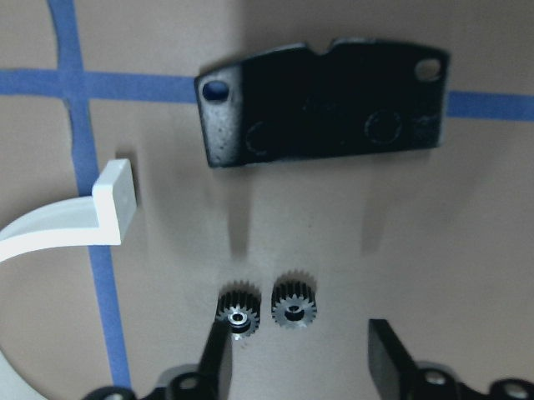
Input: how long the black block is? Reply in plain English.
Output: Best guess, 0.089 meters.
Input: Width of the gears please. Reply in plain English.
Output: That'd be about 0.021 meters.
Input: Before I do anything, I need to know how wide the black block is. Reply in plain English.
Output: About 0.037 meters across.
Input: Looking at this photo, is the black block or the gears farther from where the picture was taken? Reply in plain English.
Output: The gears is the more distant one.
